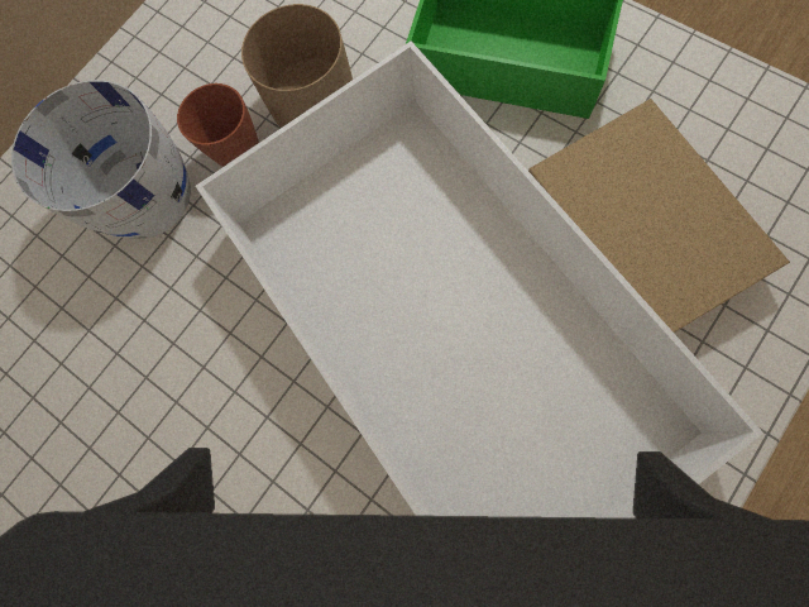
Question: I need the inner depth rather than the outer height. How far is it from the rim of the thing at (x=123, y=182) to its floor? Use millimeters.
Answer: about 70 millimeters

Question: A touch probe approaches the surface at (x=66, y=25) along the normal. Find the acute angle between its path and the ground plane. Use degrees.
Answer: about 0 deg

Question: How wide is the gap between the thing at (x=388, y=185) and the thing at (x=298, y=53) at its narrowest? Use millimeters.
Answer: about 19 millimeters

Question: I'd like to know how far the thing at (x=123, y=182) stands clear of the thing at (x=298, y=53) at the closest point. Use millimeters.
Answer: about 68 millimeters

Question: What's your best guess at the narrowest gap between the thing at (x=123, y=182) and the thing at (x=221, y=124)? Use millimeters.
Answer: about 8 millimeters

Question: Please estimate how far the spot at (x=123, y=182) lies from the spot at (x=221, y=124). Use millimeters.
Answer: about 89 millimeters

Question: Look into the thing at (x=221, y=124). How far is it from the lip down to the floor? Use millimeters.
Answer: about 44 millimeters

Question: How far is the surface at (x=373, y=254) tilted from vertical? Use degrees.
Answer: about 90 deg

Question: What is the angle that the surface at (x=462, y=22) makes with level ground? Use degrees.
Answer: about 0 deg

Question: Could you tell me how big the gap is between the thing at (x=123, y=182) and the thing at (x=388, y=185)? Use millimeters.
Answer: about 30 millimeters

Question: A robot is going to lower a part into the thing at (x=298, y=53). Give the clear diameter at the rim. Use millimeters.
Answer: about 68 millimeters

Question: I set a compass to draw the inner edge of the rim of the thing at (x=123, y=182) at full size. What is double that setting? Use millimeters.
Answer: about 91 millimeters

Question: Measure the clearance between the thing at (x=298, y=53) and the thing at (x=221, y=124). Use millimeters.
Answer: about 12 millimeters

